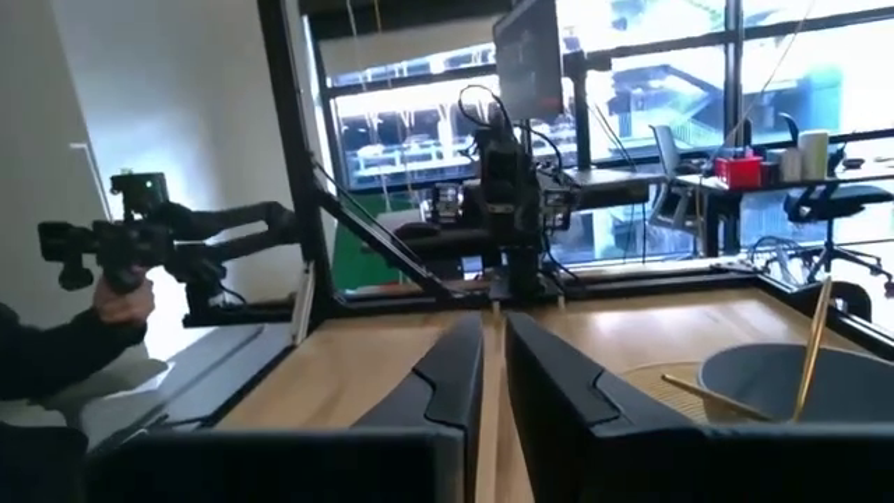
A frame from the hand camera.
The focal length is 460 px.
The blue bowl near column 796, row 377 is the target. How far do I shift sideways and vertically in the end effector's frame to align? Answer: Right by 0.272 m, then down by 0.174 m
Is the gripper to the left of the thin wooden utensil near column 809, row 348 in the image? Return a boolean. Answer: True
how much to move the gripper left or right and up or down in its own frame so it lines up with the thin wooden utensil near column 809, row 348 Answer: Right by 0.283 m, then down by 0.152 m
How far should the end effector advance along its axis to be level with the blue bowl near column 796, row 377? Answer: 0.218 m
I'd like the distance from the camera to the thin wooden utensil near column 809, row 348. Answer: 0.375 m
